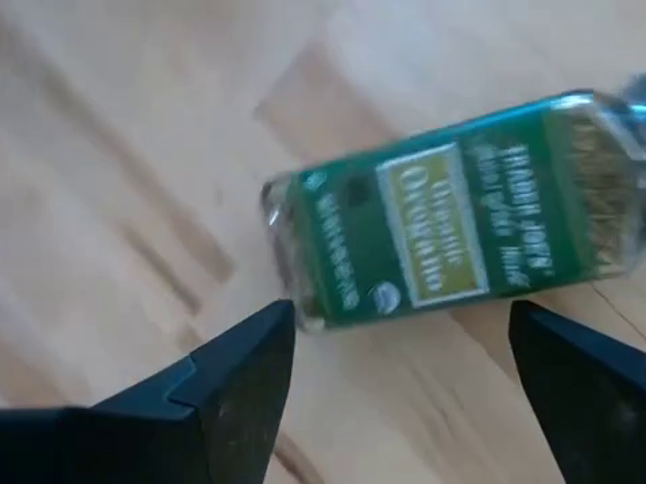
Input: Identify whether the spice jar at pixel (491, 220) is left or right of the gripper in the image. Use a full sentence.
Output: From the hand's current position, the spice jar at pixel (491, 220) is to the right.
